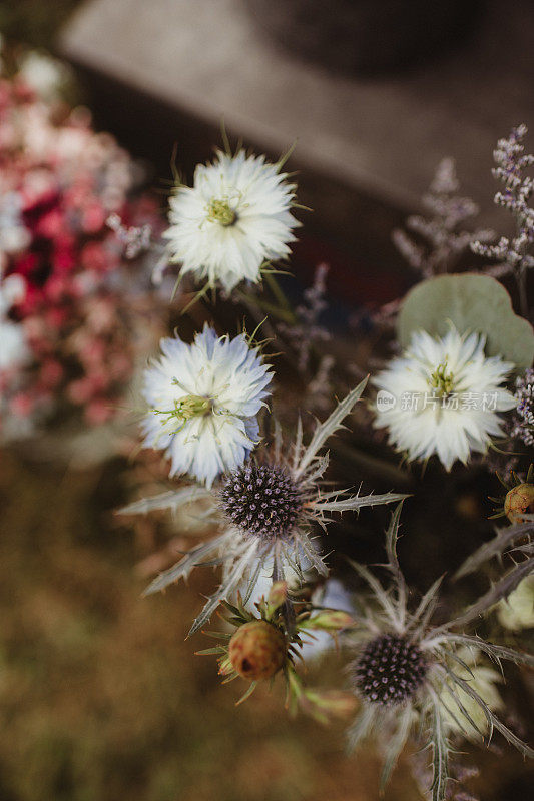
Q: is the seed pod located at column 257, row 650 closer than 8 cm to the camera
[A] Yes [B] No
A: [B] No
